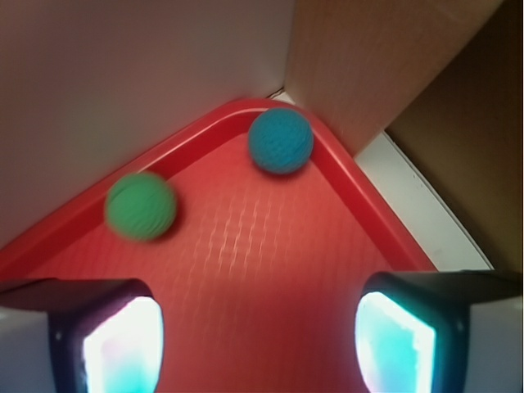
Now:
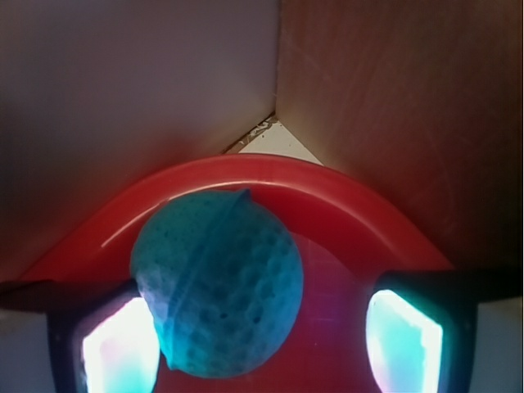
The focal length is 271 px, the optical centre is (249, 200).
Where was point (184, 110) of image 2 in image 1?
[249, 78]
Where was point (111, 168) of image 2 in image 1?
[219, 96]
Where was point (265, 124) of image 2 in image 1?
[278, 93]
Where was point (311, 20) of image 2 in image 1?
[298, 53]
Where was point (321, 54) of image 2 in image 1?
[301, 64]
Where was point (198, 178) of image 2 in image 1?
[249, 107]
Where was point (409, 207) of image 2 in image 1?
[330, 126]
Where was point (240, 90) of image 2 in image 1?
[270, 74]
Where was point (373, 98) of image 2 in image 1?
[315, 81]
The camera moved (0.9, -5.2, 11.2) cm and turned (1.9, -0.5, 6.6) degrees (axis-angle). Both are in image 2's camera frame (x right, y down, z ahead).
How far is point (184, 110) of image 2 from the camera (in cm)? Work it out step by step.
In image 1: (249, 78)
Lens distortion: small
Corrected for the turn = (249, 78) rotated by (-1.9, 0.5, -6.6) degrees = (238, 89)
Parallax in x = 238 - 184 = 54 px
Pixels from centre = 238 - 249 = -11 px
Depth = (focal length × move right - pixels from centre × move ahead) / parallax = (271 × 0.9 - (-11) × 11.2) / 54 = (243.9 - (-123.2)) / 54 = 367.1 / 54 = 6.8 cm
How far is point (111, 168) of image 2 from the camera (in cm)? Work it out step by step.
In image 1: (219, 96)
Lens distortion: small
Corrected for the turn = (219, 96) rotated by (-1.9, 0.5, -6.6) degrees = (211, 110)
Parallax in x = 211 - 111 = 100 px
Pixels from centre = 211 - 249 = -38 px
Depth = (focal length × move right - pixels from centre × move ahead) / parallax = (271 × 0.9 - (-38) × 11.2) / 100 = (243.9 - (-425.6)) / 100 = 669.5 / 100 = 6.7 cm
